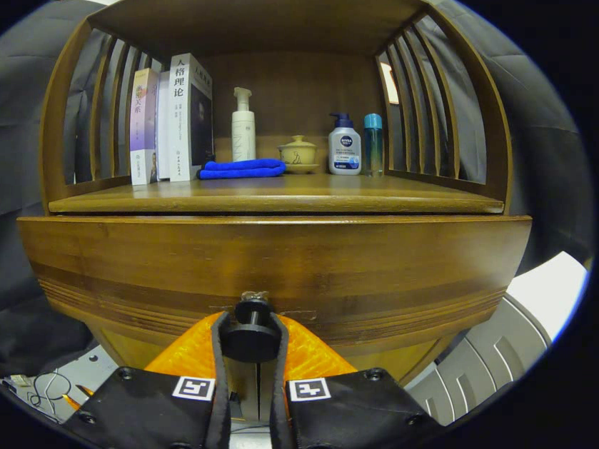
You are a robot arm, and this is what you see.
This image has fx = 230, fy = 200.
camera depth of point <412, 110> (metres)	0.358
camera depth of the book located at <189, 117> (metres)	0.308
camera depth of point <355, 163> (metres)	0.422
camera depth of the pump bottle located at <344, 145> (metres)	0.412
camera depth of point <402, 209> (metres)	0.164
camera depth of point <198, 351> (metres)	0.087
